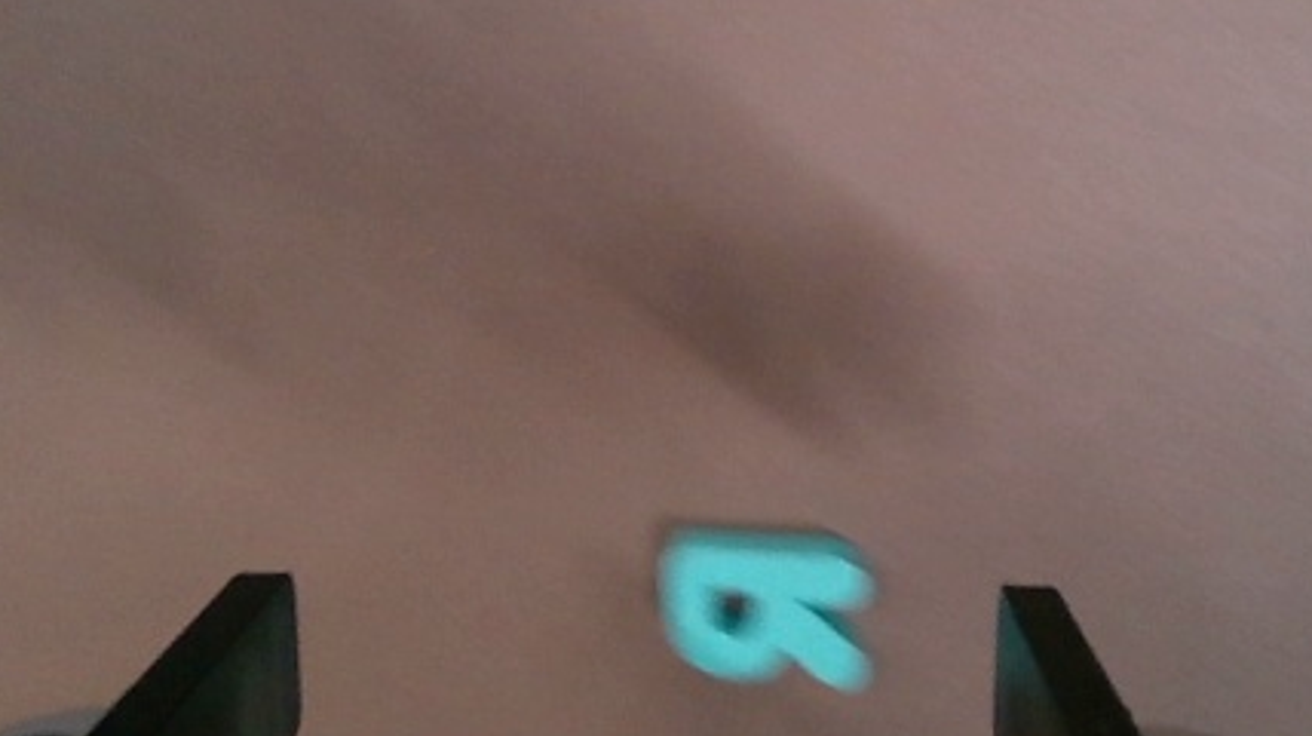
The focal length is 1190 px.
Q1. Would the small teal letter @ x=767, y=605 make it through a 0.08 meters-wide passage? (Y/N)
A1. Y

Q2. Depth of the small teal letter @ x=767, y=605 from the viewer?
A2. about 0.212 meters

